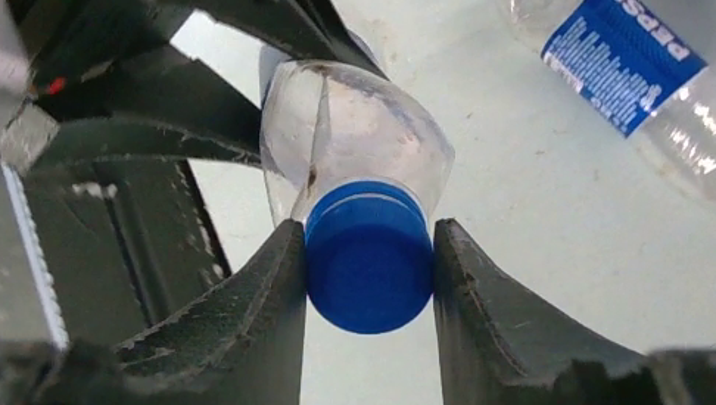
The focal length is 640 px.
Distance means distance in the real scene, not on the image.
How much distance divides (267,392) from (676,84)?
32.5cm

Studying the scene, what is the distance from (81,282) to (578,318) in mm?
334

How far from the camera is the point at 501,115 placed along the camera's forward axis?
0.416 metres

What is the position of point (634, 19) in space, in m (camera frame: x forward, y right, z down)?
(0.355, 0.160, -0.106)

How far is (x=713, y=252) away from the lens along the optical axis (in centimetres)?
37.8

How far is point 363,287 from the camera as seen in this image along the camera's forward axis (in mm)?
138

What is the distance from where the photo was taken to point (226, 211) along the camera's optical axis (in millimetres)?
444

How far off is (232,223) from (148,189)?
68mm

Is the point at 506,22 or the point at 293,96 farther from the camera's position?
the point at 506,22

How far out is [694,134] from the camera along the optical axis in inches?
13.63

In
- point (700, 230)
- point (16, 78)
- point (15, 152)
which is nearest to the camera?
point (16, 78)

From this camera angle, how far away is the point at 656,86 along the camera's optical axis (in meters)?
0.347

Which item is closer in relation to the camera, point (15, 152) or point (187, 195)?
point (15, 152)

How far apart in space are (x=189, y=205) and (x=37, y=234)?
0.117 m

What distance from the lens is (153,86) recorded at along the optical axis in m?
0.213

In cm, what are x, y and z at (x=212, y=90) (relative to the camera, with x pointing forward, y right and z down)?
(23.9, -5.5, -4.3)

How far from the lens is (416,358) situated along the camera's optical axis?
40.5 cm

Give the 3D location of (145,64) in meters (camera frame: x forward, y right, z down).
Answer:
(0.221, -0.075, -0.049)

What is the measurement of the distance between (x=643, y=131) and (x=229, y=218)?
272mm

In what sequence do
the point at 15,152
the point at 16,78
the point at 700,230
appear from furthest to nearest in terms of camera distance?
the point at 700,230 > the point at 15,152 > the point at 16,78

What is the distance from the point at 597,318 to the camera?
38.6 centimetres

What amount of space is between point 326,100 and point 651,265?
28.4 cm

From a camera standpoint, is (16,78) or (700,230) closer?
(16,78)
